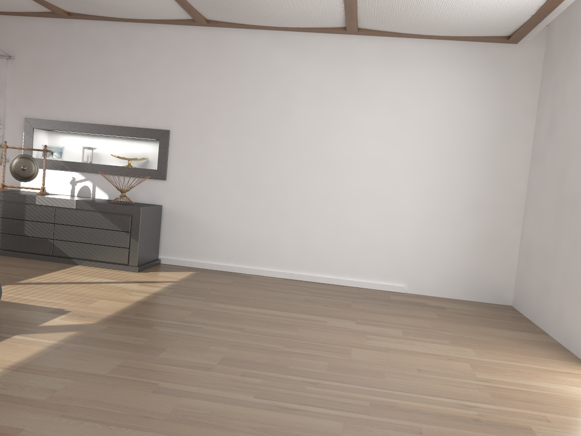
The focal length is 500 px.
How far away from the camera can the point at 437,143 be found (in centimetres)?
477

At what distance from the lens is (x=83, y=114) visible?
5241 millimetres

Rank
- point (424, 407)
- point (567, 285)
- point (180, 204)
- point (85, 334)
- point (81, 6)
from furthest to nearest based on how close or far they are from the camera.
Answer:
point (180, 204), point (81, 6), point (567, 285), point (85, 334), point (424, 407)

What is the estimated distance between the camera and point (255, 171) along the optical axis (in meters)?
5.03

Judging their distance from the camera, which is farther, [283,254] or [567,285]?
[283,254]

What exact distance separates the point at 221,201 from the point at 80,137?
1808mm

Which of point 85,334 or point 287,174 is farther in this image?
point 287,174

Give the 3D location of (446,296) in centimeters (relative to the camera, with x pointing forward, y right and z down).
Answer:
(484, 150, 75)

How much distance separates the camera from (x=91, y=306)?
3406 millimetres

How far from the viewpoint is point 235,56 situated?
16.4ft

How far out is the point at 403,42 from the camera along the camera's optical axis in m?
4.76

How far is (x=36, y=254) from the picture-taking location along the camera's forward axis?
479 centimetres

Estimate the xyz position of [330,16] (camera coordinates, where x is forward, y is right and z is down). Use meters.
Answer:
(4.17, 0.33, -1.67)

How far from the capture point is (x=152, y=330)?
120 inches

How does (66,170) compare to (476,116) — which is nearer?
(476,116)

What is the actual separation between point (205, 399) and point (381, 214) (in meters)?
3.09

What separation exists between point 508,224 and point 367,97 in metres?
1.79

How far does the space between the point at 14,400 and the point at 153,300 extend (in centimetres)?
174

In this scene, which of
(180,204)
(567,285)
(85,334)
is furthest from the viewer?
(180,204)

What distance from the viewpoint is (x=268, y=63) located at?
195 inches

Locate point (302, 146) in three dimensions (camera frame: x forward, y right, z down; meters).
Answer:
(4.95, 0.12, -0.70)

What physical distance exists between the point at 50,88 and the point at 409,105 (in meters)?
3.70

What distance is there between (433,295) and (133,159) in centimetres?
333
